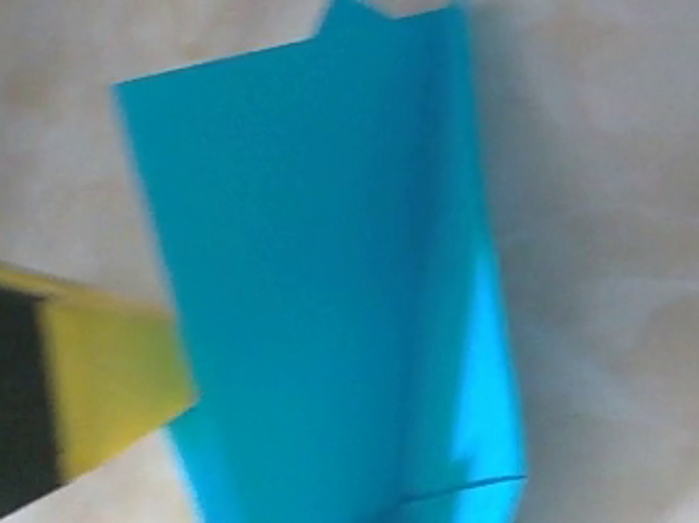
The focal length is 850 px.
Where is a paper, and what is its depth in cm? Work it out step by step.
Location: (314, 176)
Edges: (179, 447), (515, 392)
Size in pixels = sqrt((515 - 179)^2 + (447 - 392)^2) = 340 px
Real size: about 7.1 cm
Distance = focal length * real size / size in pixels = 850 * 7.1 / 340 = 17.8 cm
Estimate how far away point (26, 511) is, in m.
0.263
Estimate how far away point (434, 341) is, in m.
0.177
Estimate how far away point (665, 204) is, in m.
0.161
